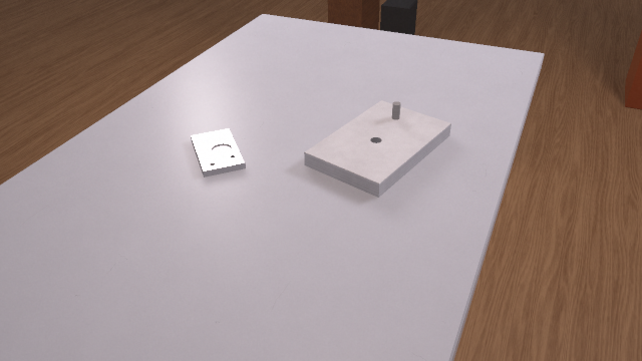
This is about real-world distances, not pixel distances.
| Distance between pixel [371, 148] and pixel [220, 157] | 0.182 meters |
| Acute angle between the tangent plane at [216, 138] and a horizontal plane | 1° |
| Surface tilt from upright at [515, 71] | 90° |
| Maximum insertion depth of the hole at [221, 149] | 0.003 meters |
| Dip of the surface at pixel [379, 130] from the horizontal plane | 0° |
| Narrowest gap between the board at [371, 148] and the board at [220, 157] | 0.070 meters |
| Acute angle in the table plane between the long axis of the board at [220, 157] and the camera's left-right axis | 70° |
